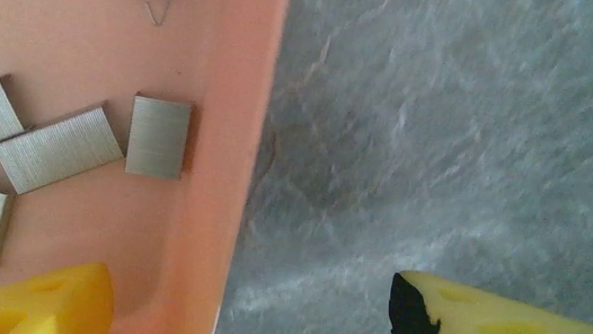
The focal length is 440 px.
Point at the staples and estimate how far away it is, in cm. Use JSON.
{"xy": [59, 147], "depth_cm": 9.9}
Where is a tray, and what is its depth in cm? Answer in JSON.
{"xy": [228, 28], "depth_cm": 9.6}
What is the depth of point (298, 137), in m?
0.106
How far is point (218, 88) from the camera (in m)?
0.099
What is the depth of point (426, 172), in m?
0.111
